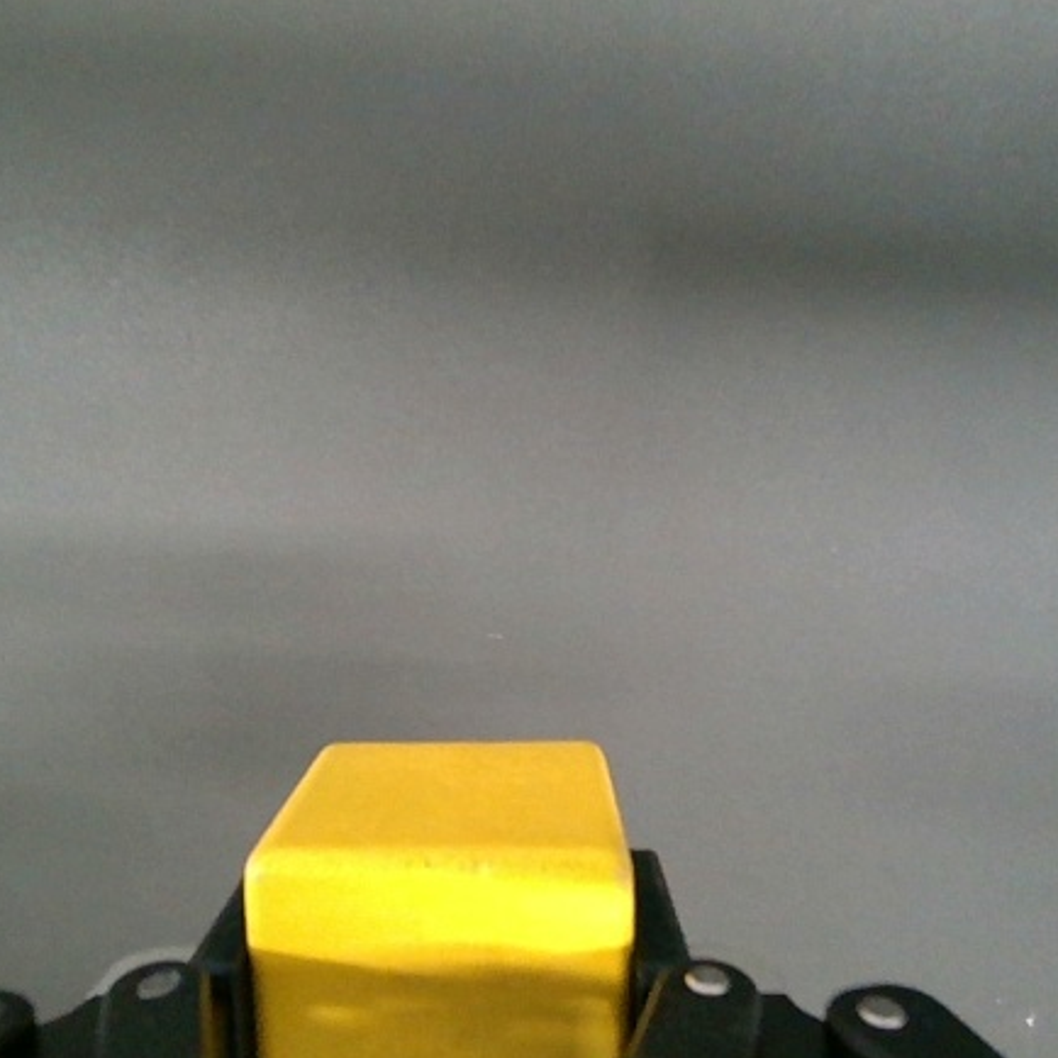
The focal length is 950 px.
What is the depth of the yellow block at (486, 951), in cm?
12.1
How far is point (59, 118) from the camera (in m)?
0.385
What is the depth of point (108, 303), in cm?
39.7
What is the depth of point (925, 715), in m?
0.404
